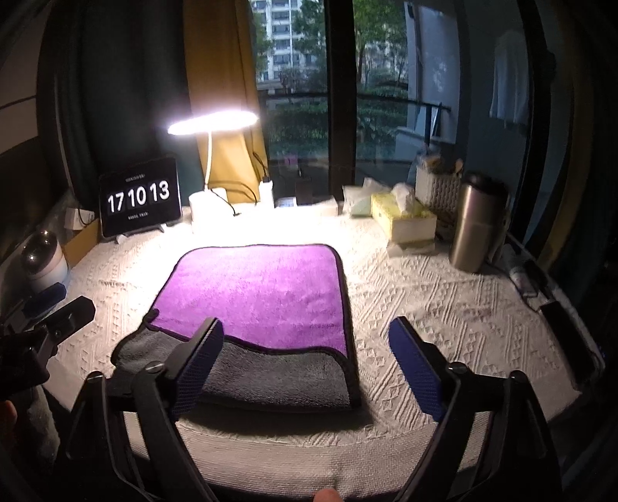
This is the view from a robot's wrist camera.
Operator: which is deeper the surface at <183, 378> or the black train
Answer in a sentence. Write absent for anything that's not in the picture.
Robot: absent
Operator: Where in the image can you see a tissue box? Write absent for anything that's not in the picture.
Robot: <404, 220>
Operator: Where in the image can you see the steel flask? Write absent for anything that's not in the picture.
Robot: <475, 228>
